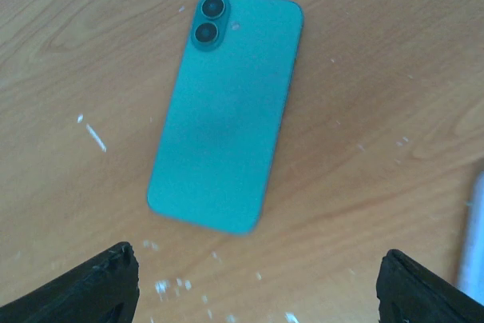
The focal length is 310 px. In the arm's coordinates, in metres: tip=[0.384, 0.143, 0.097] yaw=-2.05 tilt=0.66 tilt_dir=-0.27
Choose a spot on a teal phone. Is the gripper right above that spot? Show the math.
Teal phone: pixel (212, 167)
Going straight down, the gripper lands at: (285, 234)
Error right in the image ~ -0.043 m
Error up in the image ~ 0.039 m
Image right, in the arm's axes = (cos(yaw), sin(yaw)) = (cos(-2.05), sin(-2.05)) = (-0.461, -0.887)
Image up, in the arm's axes = (-sin(yaw), cos(yaw)) = (0.887, -0.461)
Move = error right * image right + error up * image up = -0.043 * (-0.461, -0.887) + 0.039 * (0.887, -0.461) = (0.054, 0.020) m
New position = tip + move = (0.384, 0.143) + (0.054, 0.020) = (0.438, 0.163) m
Length of the move = sqrt(0.054**2 + 0.020**2) = 0.058 m
Lined up (within 0.02 m)? 0.058 >= 0.02, so no
